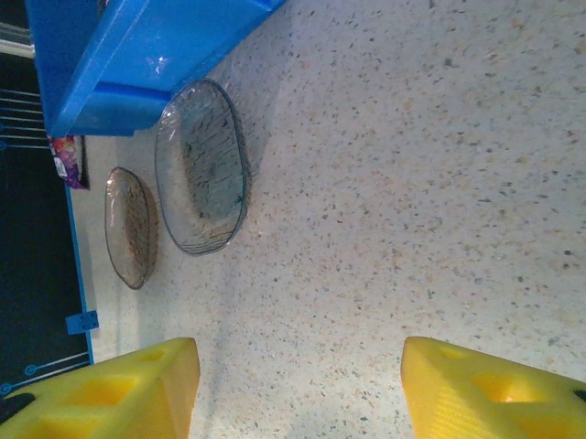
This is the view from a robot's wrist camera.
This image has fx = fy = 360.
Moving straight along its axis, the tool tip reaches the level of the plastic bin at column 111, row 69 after 21.9 centimetres.
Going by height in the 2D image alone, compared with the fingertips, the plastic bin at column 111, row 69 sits higher.
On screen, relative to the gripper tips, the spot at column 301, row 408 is lower.
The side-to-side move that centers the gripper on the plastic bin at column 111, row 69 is 13.9 centimetres left.
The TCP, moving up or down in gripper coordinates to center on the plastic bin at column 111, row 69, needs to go 5.8 centimetres up.
